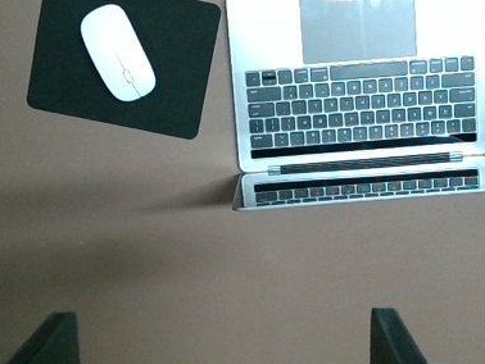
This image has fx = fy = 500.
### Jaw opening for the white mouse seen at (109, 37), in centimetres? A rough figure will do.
5 cm

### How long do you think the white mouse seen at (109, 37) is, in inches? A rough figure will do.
4 in

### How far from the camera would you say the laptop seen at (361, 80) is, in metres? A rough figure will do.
0.58 m

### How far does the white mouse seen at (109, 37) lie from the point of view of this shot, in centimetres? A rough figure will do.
56 cm

